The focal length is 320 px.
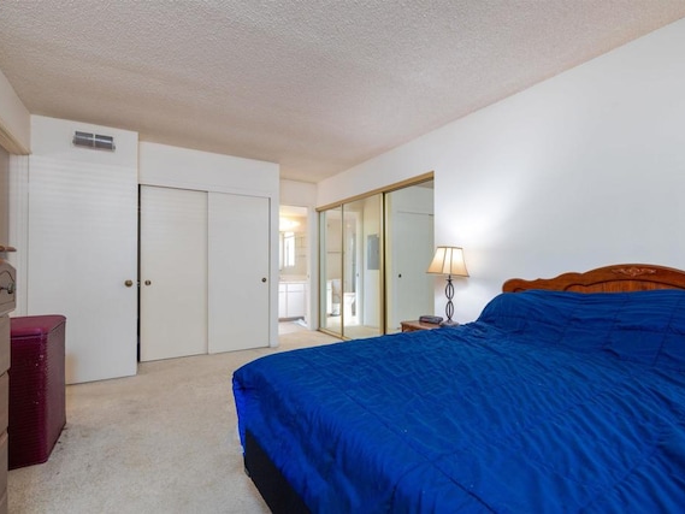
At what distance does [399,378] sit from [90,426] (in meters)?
2.22

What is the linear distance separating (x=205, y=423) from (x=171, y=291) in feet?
6.31

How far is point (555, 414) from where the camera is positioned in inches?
39.7

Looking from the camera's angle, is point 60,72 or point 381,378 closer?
point 381,378

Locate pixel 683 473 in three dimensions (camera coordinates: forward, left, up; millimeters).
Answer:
(741, -756, -482)

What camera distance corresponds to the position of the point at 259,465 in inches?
54.5

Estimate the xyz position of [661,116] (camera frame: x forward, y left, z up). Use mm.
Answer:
(1880, -1800, 796)

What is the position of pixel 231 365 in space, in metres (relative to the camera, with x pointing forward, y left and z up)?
(3.44, 1.20, -1.17)

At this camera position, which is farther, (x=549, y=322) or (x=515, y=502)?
(x=549, y=322)

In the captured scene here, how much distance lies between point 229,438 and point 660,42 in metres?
3.47

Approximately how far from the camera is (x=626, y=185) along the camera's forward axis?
2.00 meters

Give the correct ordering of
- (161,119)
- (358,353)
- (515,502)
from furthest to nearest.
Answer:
(161,119) > (358,353) > (515,502)

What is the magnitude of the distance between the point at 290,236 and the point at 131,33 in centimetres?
469

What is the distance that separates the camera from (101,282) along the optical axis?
304 cm

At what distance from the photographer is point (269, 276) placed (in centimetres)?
422

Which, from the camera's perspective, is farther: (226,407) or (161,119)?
(161,119)

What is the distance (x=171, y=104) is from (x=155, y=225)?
4.89ft

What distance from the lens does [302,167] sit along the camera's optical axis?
4464 millimetres

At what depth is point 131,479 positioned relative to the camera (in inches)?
64.1

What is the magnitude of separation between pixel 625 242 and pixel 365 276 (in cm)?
306

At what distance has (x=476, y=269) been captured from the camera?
9.35 ft

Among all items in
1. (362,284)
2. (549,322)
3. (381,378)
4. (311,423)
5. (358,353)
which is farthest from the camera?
(362,284)

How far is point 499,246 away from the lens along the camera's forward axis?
105 inches
